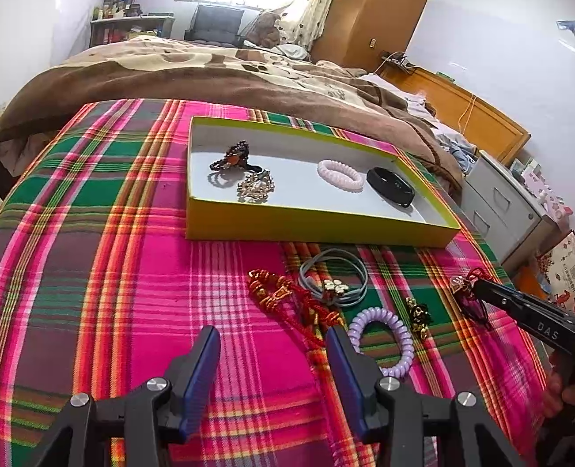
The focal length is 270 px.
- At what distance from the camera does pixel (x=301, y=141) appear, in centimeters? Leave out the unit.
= 30.8
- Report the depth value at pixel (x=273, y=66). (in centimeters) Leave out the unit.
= 101.0
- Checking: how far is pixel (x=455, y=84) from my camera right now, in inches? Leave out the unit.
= 54.5
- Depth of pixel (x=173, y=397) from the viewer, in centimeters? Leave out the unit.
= 6.6
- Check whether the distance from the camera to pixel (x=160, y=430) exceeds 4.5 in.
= No
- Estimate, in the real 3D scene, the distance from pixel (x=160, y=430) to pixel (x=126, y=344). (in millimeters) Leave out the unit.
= 72
